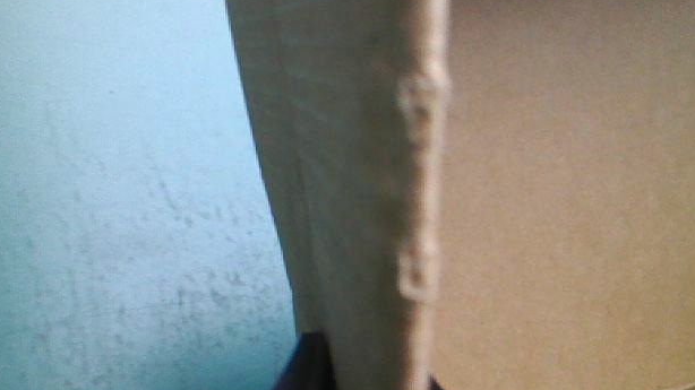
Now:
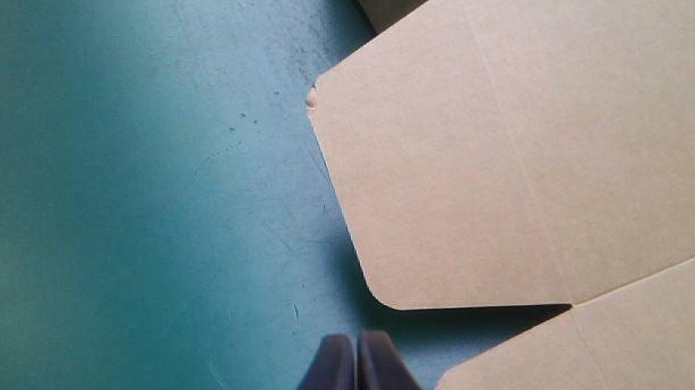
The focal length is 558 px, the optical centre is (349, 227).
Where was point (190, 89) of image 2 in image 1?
out of view
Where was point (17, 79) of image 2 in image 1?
out of view
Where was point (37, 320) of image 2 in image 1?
out of view
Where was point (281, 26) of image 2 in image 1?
out of view
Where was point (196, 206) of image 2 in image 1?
out of view
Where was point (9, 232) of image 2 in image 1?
out of view
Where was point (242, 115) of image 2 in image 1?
out of view
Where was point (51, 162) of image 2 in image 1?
out of view
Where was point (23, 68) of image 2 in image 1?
out of view
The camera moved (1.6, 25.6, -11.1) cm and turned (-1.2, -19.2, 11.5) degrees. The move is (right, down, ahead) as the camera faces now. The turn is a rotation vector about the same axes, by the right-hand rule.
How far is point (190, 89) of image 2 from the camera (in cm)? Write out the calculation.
Same point in image 1: out of view, so can't triangulate
Depth ≈ 39.9 cm
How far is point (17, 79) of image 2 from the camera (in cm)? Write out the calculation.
Same point in image 1: out of view, so can't triangulate
Depth ≈ 39.9 cm
